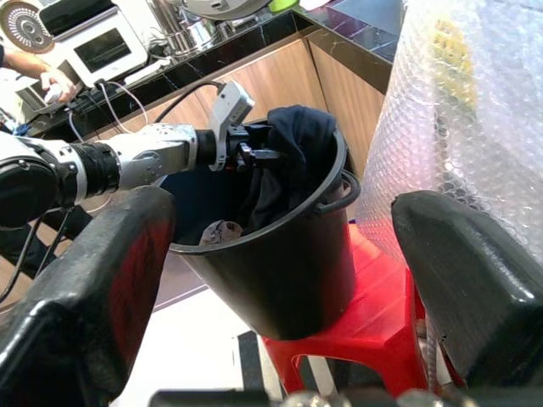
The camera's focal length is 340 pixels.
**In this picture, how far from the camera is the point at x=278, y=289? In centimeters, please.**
43.6 cm

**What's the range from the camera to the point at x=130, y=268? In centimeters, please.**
6.6 cm

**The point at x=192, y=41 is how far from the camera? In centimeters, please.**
117.6 cm

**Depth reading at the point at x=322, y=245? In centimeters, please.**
41.2 cm

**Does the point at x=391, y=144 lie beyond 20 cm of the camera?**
yes

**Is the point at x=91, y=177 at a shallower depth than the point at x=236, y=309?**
yes

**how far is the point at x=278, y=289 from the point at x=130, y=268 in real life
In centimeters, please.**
38.5 cm

